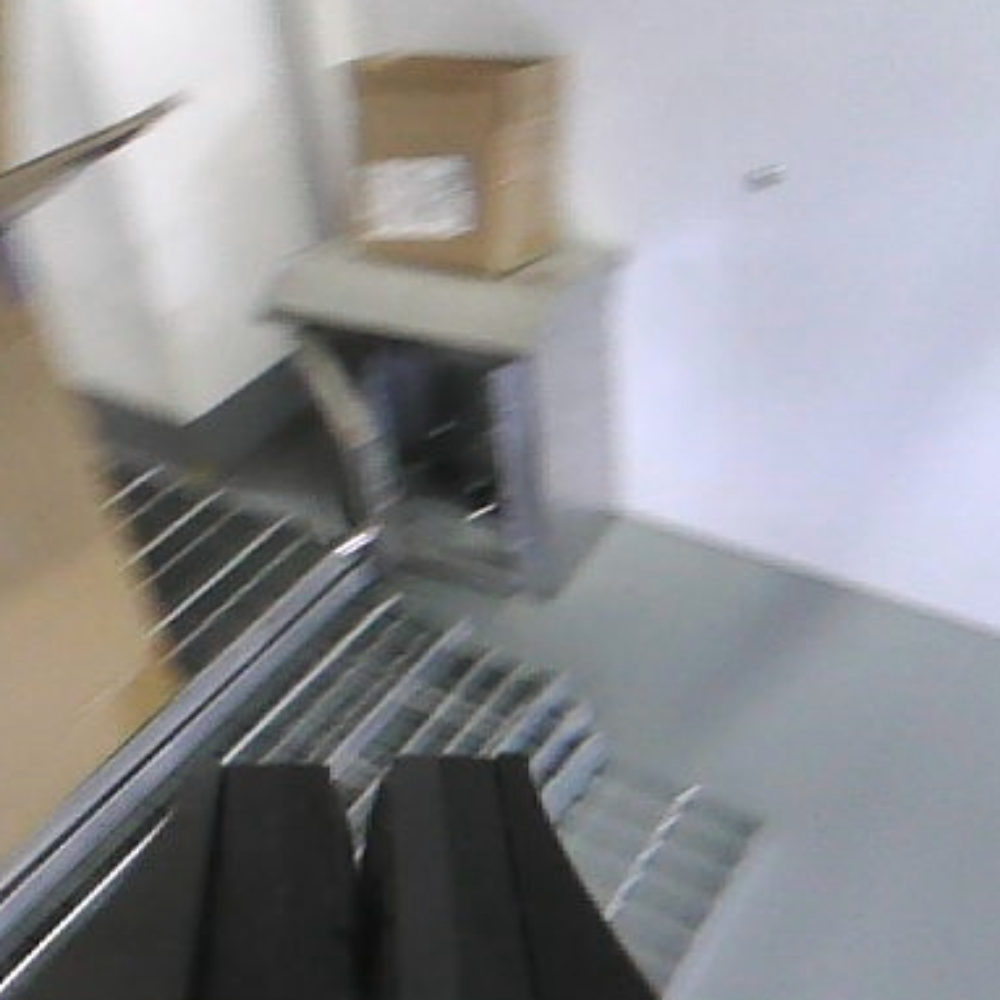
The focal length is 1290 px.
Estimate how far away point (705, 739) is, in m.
1.285
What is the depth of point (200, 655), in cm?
117.9
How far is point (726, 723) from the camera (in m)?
1.297
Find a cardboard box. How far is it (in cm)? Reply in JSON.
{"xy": [454, 179], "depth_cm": 134.4}
